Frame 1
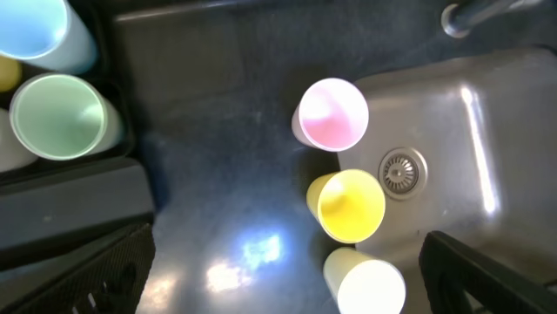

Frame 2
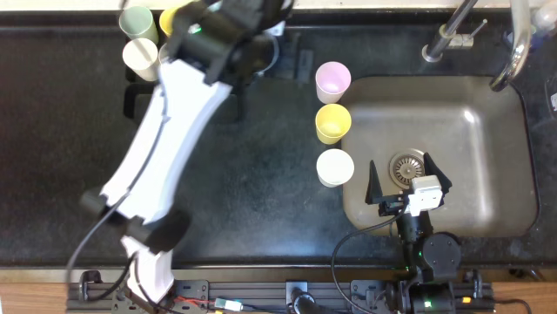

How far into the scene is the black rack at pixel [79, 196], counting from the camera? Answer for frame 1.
324 mm
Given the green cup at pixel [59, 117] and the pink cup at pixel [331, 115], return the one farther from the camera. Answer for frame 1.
the pink cup
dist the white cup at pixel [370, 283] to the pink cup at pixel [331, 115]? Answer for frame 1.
194 mm
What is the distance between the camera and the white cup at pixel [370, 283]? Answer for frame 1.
295 mm
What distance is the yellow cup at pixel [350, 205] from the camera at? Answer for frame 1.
342 mm
